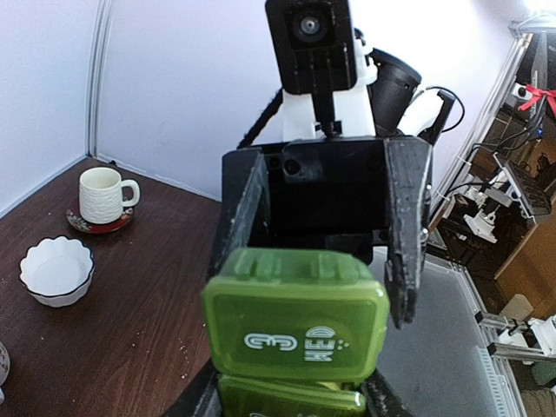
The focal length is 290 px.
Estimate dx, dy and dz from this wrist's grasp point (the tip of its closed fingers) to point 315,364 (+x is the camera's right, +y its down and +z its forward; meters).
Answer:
(0.006, -0.019, -0.031)

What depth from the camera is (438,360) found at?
522 mm

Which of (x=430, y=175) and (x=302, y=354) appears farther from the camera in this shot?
(x=430, y=175)

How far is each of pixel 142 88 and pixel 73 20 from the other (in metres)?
0.28

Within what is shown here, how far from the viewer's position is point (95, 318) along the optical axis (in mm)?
379

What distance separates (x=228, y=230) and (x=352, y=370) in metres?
0.06

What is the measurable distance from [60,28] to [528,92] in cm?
112.6

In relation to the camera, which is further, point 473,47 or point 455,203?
point 455,203

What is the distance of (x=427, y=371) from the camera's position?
494mm

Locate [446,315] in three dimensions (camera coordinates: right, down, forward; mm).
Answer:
(421, 257, 656)

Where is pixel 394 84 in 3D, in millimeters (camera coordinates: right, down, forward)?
(78, -95, 186)

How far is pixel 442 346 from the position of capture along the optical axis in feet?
1.84

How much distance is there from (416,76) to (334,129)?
0.10 m

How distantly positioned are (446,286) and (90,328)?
0.88 metres

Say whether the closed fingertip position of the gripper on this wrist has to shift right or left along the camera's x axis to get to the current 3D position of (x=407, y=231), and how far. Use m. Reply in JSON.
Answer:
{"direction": "right", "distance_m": 0.036}

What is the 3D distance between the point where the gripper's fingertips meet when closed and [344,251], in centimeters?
7.2

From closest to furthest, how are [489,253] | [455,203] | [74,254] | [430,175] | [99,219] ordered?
[430,175] < [74,254] < [99,219] < [455,203] < [489,253]

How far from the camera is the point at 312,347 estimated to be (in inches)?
2.39

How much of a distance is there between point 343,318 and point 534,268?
3.09m

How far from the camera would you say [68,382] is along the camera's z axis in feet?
0.93

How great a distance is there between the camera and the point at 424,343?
1.824 feet

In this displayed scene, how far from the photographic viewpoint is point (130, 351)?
364 mm

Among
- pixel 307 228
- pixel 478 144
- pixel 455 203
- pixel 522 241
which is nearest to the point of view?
pixel 307 228

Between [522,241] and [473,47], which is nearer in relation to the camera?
[473,47]

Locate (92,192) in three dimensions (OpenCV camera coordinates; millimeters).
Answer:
(-377, -49, 485)

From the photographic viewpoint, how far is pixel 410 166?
4.23 inches

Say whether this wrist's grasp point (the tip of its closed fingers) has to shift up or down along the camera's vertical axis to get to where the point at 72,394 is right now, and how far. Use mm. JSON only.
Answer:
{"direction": "down", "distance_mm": 186}
